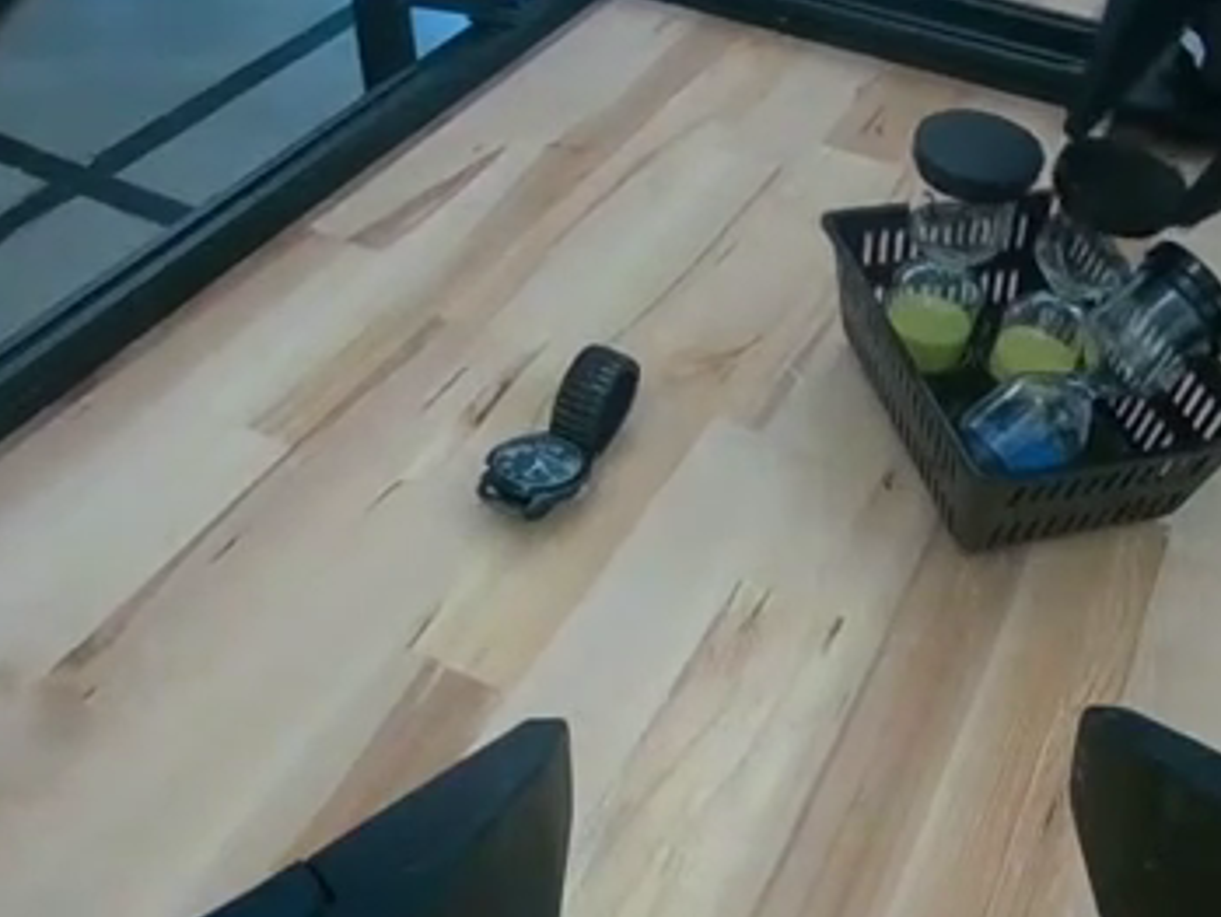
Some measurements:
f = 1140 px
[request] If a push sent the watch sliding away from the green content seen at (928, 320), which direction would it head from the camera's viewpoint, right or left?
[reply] left
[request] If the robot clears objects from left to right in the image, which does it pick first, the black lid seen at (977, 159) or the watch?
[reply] the watch
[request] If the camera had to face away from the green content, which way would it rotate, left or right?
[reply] left
